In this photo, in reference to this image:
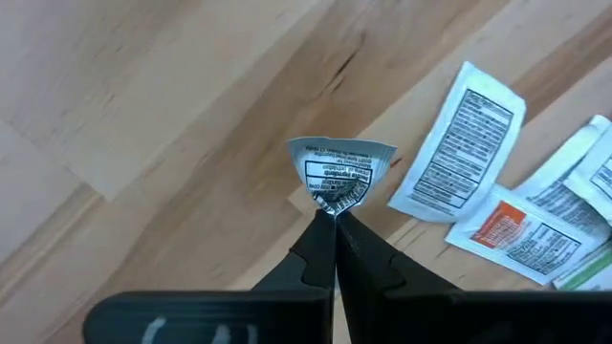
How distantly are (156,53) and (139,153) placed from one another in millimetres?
35

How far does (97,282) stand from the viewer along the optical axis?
12.2 cm

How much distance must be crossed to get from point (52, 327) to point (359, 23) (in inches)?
6.62

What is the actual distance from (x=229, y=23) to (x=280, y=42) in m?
0.02

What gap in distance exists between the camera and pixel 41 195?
0.11 metres

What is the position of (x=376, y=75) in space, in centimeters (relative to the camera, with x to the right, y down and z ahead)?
(2.4, -3.5, 11.0)

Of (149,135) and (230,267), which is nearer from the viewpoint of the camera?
(149,135)

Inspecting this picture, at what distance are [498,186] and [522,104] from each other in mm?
34

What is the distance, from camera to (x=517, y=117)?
11.8 centimetres

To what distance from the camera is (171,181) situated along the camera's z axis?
11.3cm

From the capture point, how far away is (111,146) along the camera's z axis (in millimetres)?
107

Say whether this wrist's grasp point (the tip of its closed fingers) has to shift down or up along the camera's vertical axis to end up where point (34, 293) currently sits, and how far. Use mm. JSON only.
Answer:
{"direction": "down", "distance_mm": 28}

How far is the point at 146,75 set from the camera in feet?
0.33

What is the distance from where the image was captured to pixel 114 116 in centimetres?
10.4

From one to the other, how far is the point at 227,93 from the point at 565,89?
0.13 metres

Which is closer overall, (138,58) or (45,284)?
(138,58)

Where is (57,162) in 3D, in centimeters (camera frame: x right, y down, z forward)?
(-8.7, -0.4, 10.6)

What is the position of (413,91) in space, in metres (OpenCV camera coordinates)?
(0.039, -0.031, 0.113)

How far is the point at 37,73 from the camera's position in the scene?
9.7 centimetres

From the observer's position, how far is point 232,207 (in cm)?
11.9

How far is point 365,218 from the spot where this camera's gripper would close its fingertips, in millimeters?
23

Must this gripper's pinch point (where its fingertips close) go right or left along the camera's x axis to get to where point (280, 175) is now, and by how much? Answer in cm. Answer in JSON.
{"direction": "left", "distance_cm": 2.1}

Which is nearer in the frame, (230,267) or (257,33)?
(257,33)

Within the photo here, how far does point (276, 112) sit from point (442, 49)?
2.49 inches

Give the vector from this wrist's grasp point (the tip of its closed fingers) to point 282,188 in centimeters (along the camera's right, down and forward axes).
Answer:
(-2.0, -1.4, 1.0)
